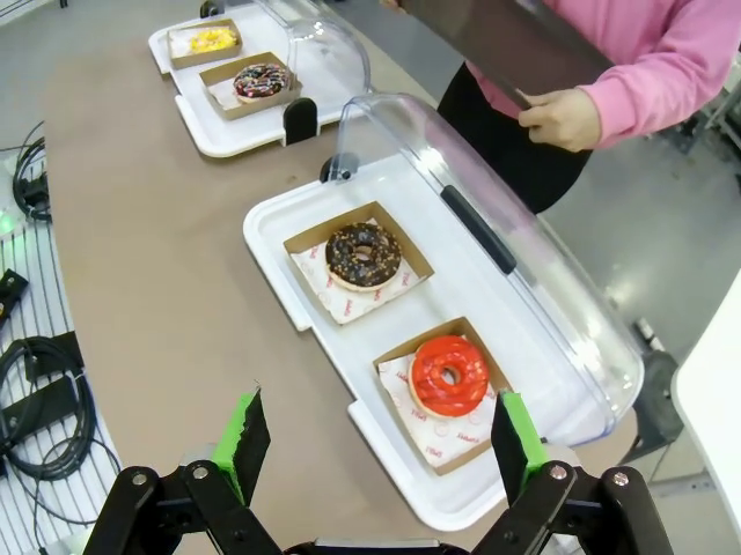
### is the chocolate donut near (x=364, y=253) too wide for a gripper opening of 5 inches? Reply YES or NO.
NO

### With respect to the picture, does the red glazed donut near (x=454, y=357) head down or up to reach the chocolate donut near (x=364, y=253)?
up

